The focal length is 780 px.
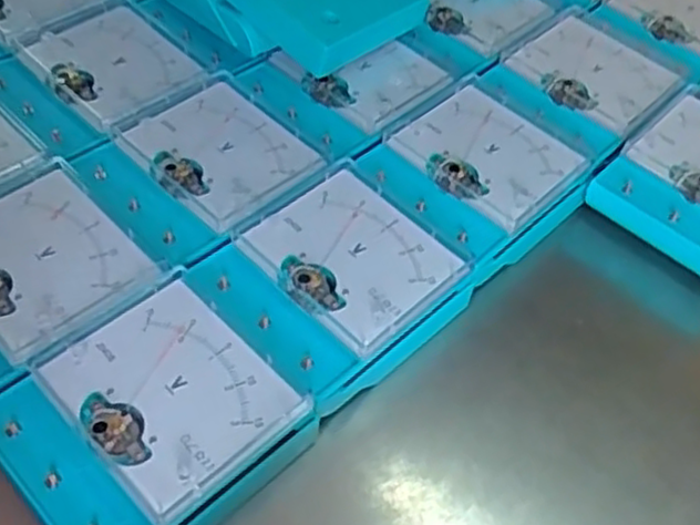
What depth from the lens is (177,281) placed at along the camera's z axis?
14.97 inches

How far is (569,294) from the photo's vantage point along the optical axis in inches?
17.47

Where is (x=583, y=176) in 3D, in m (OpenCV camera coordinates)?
(0.135, -0.050, 0.452)

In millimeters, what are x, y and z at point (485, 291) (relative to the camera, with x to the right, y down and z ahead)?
(76, 16, 437)

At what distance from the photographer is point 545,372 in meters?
0.404

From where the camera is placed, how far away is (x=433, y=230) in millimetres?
415

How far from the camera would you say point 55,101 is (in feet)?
1.503

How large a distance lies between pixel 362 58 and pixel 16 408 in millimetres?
289

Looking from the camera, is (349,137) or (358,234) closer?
(358,234)

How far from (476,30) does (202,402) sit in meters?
0.328

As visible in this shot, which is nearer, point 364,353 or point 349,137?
point 364,353

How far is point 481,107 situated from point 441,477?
0.753 ft

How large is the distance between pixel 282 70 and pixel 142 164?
115 millimetres

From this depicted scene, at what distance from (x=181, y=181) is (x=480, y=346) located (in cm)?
18.4

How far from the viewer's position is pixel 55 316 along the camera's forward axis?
360 mm

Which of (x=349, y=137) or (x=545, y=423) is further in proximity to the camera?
(x=349, y=137)

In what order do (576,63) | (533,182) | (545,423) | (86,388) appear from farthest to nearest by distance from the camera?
1. (576,63)
2. (533,182)
3. (545,423)
4. (86,388)

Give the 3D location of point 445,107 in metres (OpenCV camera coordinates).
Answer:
(0.059, -0.094, 0.477)

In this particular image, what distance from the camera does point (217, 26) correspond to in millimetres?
503

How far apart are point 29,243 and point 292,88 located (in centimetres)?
18.5

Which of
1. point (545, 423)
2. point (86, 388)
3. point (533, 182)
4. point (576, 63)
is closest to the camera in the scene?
point (86, 388)

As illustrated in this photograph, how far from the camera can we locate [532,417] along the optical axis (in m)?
0.386

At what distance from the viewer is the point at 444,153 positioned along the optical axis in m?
0.452
